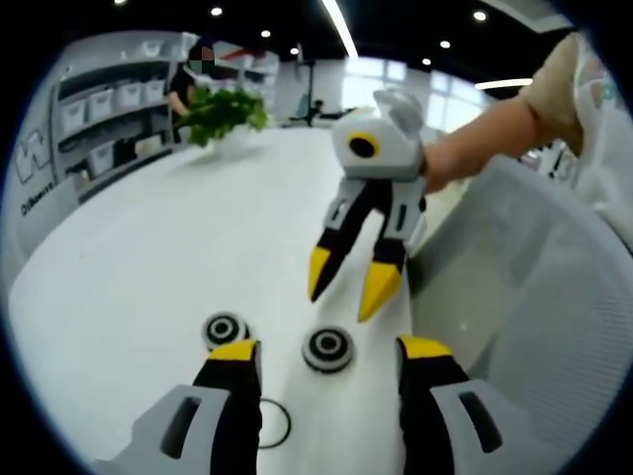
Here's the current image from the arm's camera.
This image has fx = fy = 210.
Work out how far the spot at pixel <230, 175> is from the spot at pixel <348, 200>. In centimetres, please.

~45cm

Quick one: depth of the spot at pixel <230, 175>? In centimetres, please.

~52cm

What's the length of the vector from the spot at pixel <486, 255> to the spot at pixel <288, 63>? In centimetres, please.

~545cm

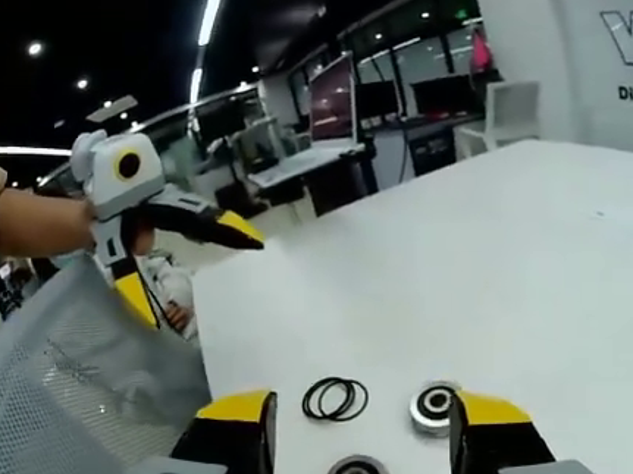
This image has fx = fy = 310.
Work out how far the spot at pixel <263, 122> is from the spot at pixel <431, 151>. In centimetres, please.

~218cm

Quick one: depth of the spot at pixel <263, 122>? In centimetres, please.

~345cm

What's the length of the vector from the spot at pixel <185, 85> to the spot at pixel <569, 15>? In centimetres, please.

~445cm

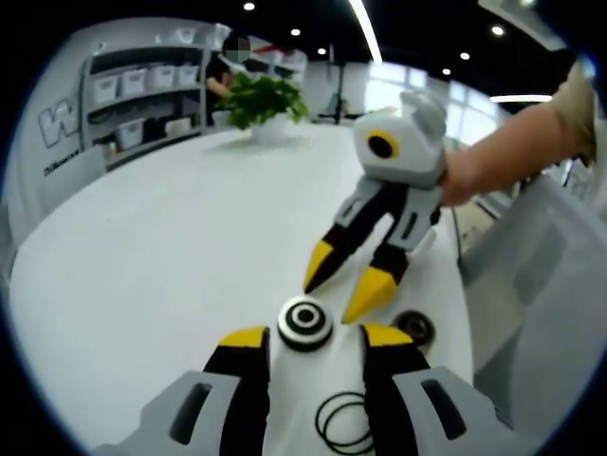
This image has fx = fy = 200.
Work out how far the spot at pixel <318, 66> is from the spot at pixel <245, 321>. In centimetres, please.

~539cm

Quick one: depth of the spot at pixel <176, 118>? In centimetres, please.

~186cm

What's the length of the vector from the spot at pixel <188, 270> to the spot at pixel <164, 246>? In centimetres, please.

~7cm

